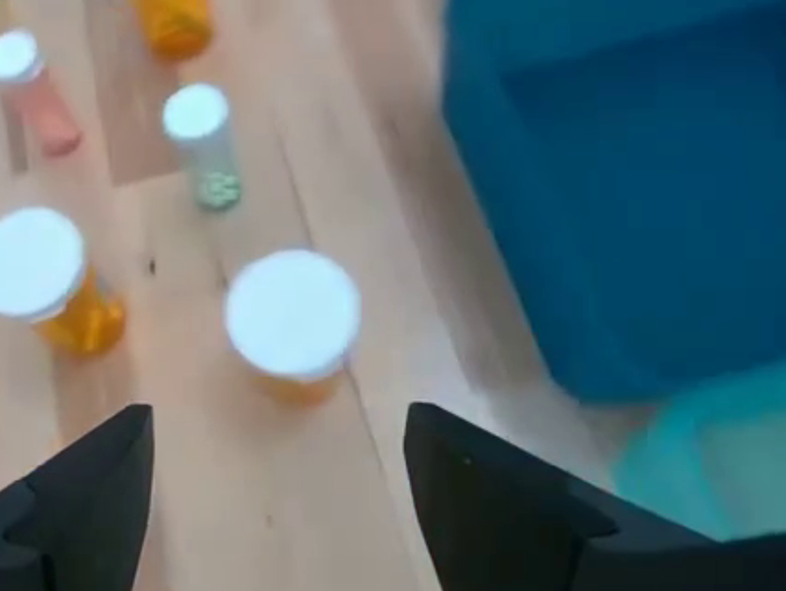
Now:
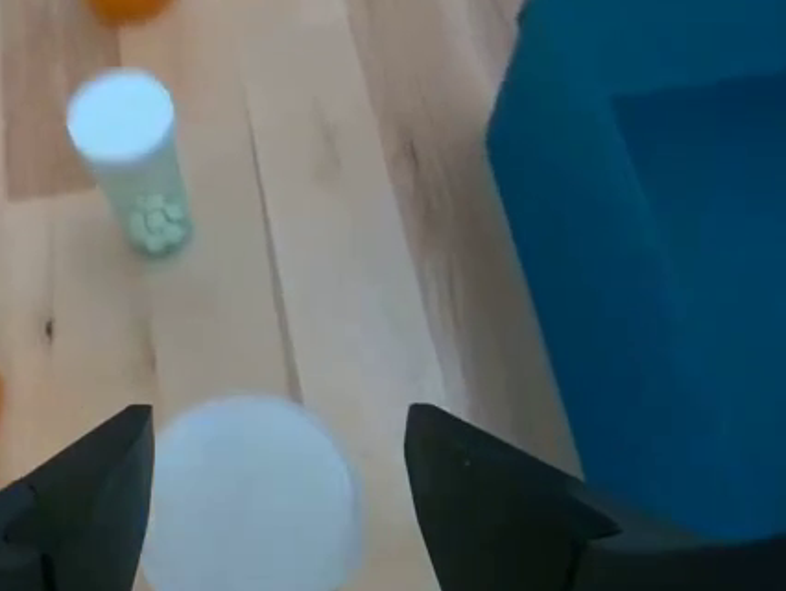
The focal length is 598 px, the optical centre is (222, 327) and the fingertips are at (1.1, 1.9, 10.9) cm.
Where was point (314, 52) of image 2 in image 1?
[315, 61]
